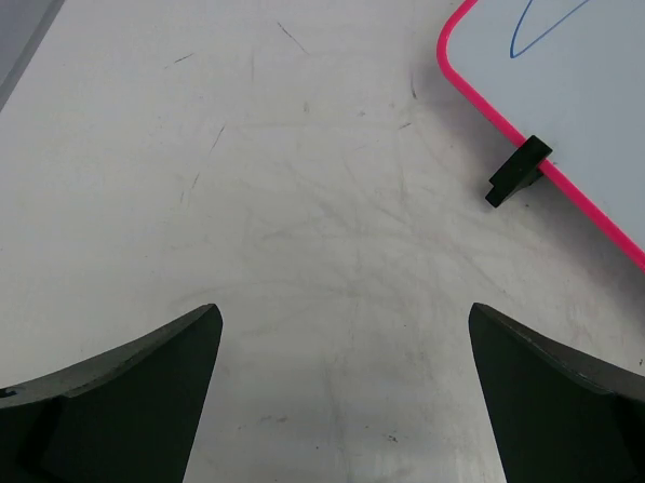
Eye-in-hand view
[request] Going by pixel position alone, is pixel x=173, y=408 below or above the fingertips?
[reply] Below
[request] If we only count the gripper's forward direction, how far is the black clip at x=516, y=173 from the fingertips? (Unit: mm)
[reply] 91 mm
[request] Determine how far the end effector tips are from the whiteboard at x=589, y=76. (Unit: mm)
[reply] 175 mm
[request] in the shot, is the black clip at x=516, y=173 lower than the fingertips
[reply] No
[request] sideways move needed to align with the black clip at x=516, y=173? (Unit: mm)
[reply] Right by 87 mm
